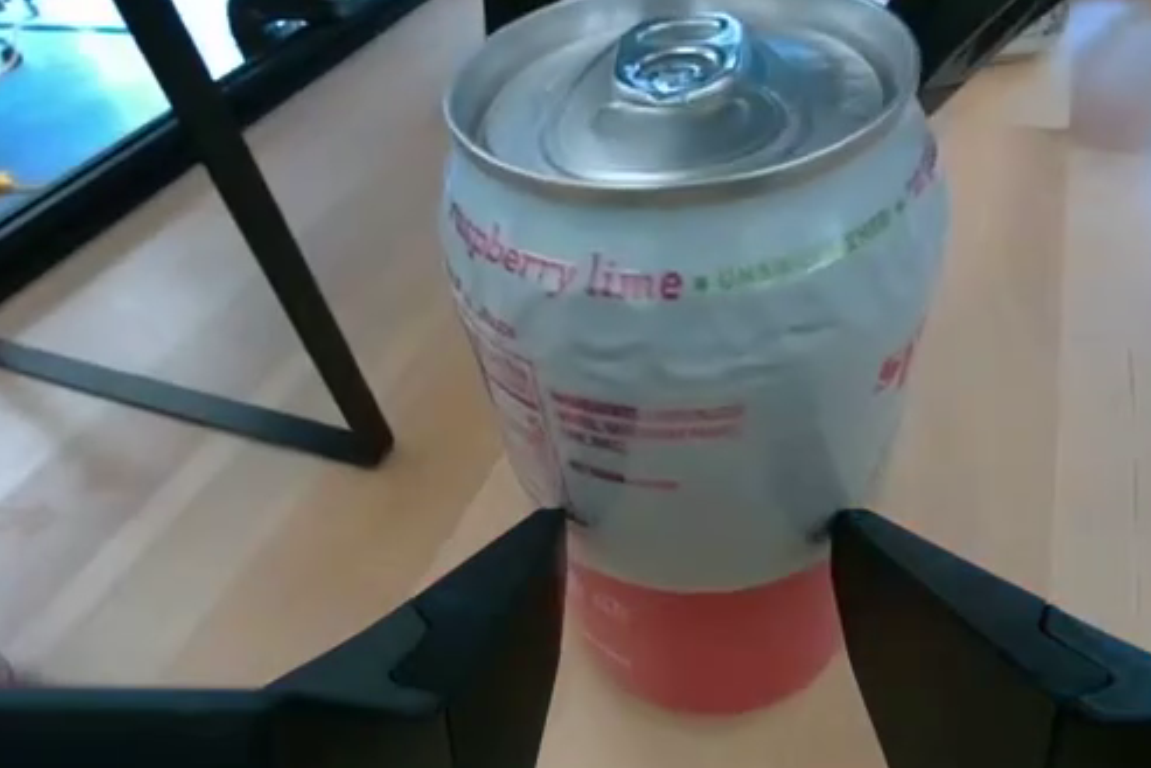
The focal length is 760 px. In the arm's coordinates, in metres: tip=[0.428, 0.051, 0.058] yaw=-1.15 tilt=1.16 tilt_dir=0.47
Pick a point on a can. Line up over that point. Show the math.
Can: pixel (689, 330)
Where the gripper would land: (697, 539)
Gap right in the picture ≈ 0.001 m
Gap up in the picture ≈ -0.003 m
Picture right, in the arm's axes = (cos(yaw), sin(yaw)) = (cos(-1.15), sin(-1.15)) = (0.408, -0.913)
Picture up, in the arm's axes = (-sin(yaw), cos(yaw)) = (0.913, 0.408)
Move = gap right × picture right + gap up × picture up = 0.001 × (0.408, -0.913) + (-0.003) × (0.913, 0.408) = (-0.002, -0.002) m
Goal = tip + move = (0.428, 0.051) + (-0.002, -0.002) = (0.426, 0.049) m
Length of the move = √((-0.002)² + (-0.002)²) = 0.003 m
Already lined up (within 0.02 m)? 0.003 < 0.02, so yes
